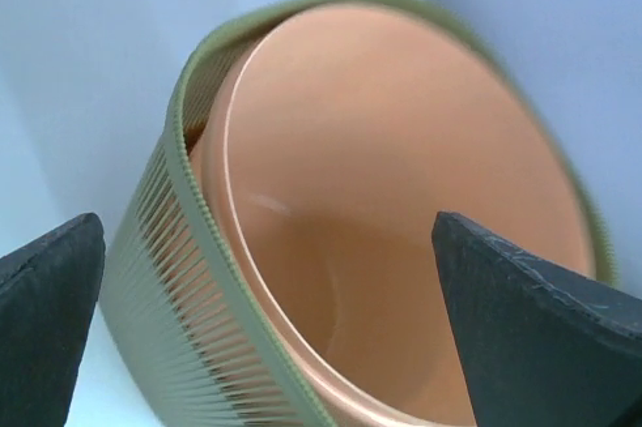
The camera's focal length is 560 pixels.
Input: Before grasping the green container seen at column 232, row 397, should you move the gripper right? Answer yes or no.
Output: No
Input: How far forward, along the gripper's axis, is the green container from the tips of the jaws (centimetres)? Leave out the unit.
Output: 0.9
